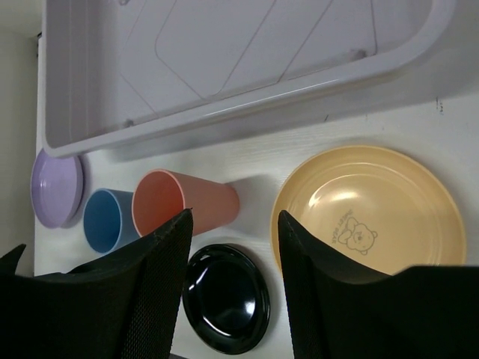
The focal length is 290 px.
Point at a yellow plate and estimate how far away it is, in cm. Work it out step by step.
Pixel: (367, 200)
Opposite edges: (274, 205), (458, 213)
Apparent span = sqrt((458 - 274)**2 + (213 - 205)**2) = 184 px
Actual span ~ 18.9 cm
Distance = focal length * actual span / apparent span = 290 * 18.9 / 184 = 29.8 cm
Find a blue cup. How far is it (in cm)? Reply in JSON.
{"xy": [108, 227], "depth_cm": 42.5}
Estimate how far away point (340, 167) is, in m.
0.341
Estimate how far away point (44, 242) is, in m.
0.708
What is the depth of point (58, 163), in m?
0.689
